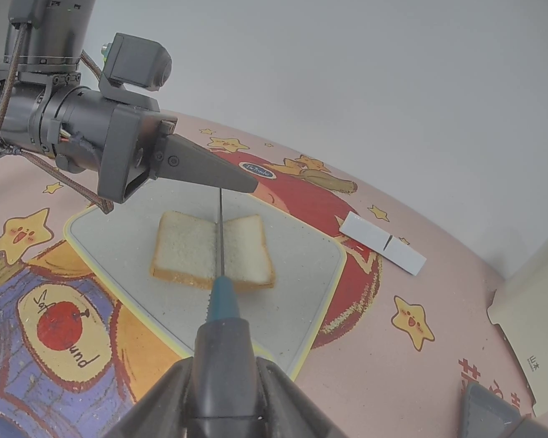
For this image, is the camera closer to the point at 188,328 or not, when compared with the point at 187,217? (yes/no)

yes

For this image, is the camera closer to the point at 283,265 or not, when compared with the point at 391,172? (yes/no)

yes

For this image, is the camera closer to the point at 377,283 or not, when compared with the point at 220,94? (yes/no)

yes

